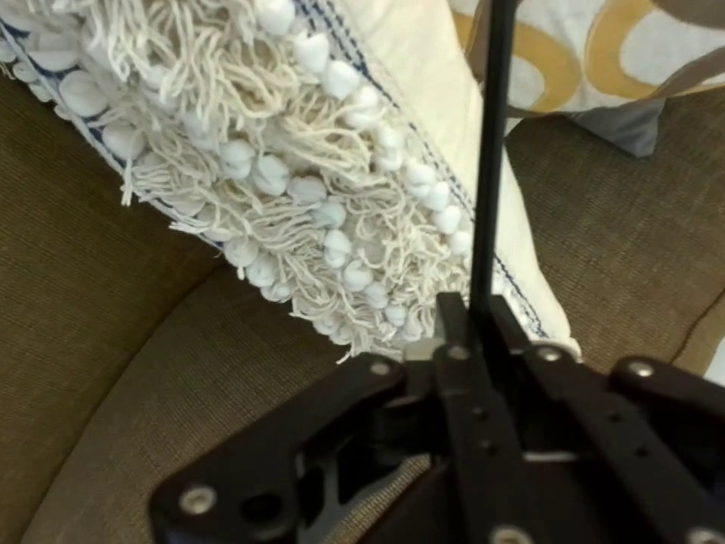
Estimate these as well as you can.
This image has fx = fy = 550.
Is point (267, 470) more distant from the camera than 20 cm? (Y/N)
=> N
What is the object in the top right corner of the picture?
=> It looks like a cushion in white with mustard and brown shapes on it.
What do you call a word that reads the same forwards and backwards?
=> A word that reads the same both ways is called a palindrome.
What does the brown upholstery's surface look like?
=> A fine woven texture
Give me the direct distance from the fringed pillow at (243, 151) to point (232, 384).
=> About 40.6 cm
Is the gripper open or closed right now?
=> It looks closed.
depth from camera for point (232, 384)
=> About 57.4 cm
